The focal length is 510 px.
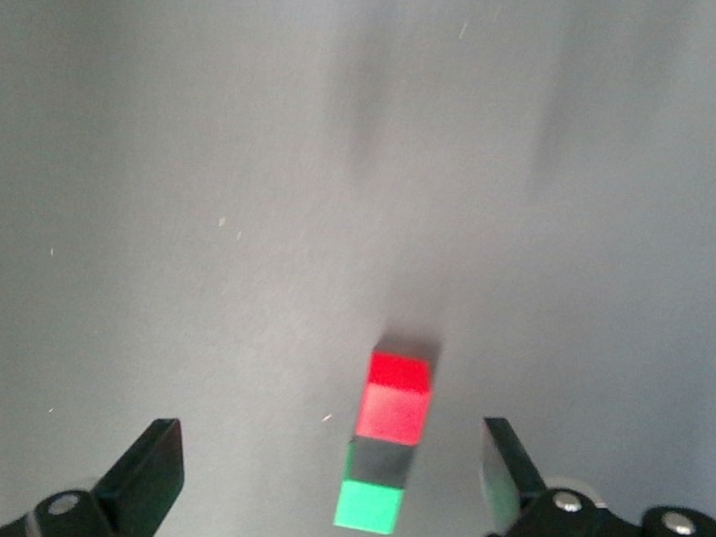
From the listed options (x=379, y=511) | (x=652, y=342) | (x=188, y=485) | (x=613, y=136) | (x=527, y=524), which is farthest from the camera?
(x=188, y=485)

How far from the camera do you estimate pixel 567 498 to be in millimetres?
104

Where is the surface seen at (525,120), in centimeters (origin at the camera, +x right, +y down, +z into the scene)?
(8.7, -7.7, 26.4)

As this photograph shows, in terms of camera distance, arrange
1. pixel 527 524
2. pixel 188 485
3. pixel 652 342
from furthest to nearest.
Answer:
pixel 188 485 → pixel 652 342 → pixel 527 524

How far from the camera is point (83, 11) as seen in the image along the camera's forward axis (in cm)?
25.7

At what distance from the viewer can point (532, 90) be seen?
25.9cm

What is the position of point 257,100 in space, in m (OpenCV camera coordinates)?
(-0.053, -0.089, 0.267)

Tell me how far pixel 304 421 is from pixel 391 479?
67 mm

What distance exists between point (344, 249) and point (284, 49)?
0.111 meters

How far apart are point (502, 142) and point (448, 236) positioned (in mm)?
58

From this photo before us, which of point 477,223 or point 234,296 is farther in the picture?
point 234,296

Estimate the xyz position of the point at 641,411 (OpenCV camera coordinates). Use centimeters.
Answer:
(17.5, 8.8, 31.6)

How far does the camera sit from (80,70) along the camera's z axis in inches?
10.50

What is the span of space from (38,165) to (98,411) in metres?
0.163

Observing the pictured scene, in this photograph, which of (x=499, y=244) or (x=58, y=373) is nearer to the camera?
(x=499, y=244)

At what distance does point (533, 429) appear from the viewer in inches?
12.76

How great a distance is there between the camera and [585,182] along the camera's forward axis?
0.272 m

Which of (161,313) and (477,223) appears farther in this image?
(161,313)

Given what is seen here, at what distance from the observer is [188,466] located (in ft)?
1.139

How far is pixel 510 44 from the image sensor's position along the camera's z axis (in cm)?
25.2

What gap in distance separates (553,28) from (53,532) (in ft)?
0.902

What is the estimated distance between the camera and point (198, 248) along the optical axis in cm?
29.6

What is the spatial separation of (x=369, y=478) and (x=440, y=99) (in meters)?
0.234
